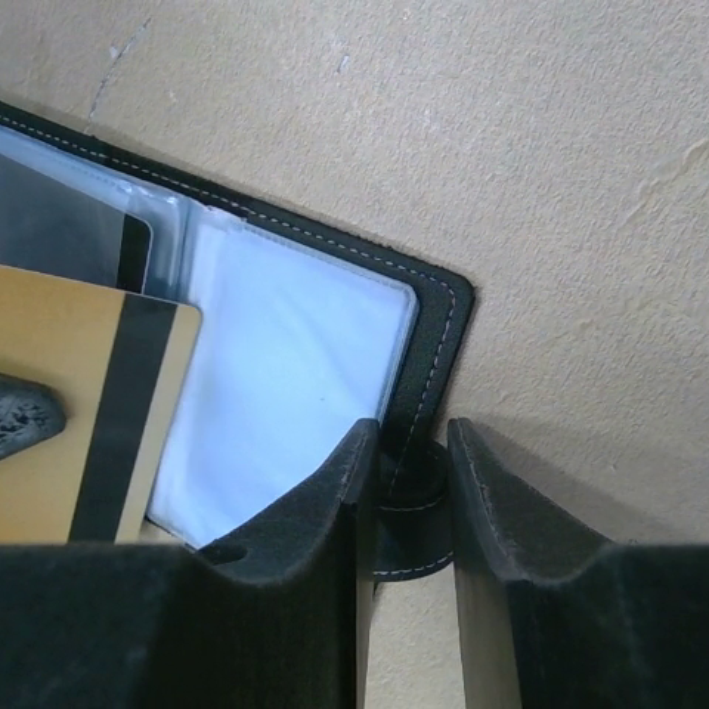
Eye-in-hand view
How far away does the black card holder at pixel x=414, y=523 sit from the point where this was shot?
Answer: 15.5 cm.
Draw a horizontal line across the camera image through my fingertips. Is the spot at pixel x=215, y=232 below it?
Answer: No.
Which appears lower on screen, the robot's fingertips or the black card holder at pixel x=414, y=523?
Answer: The black card holder at pixel x=414, y=523.
